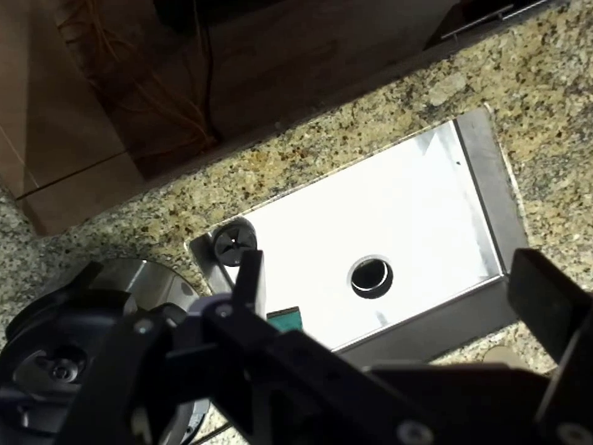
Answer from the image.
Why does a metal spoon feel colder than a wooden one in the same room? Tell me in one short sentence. Metal conducts heat away from your hand faster than wood does.
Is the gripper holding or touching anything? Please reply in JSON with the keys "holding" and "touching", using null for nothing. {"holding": null, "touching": null}
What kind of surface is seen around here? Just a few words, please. A speckled granite-like countertop
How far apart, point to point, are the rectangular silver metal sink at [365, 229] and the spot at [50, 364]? 60.6 centimetres
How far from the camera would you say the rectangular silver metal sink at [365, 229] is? 90.6 centimetres
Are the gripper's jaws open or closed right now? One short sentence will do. The gripper is open, with its jaws spread wide apart.
